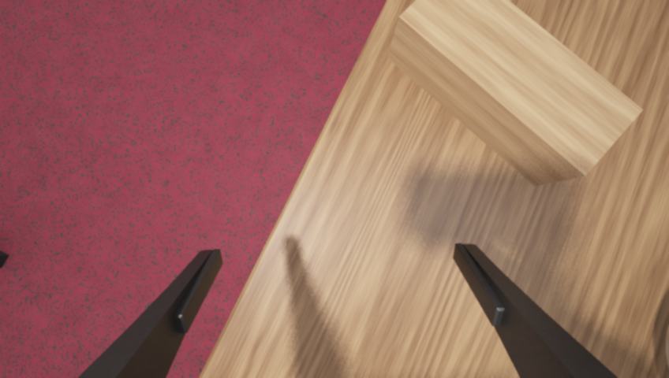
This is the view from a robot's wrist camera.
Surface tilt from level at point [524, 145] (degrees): 90
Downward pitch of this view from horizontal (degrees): 83
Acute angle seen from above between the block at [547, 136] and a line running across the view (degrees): 44
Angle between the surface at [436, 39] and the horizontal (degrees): 0
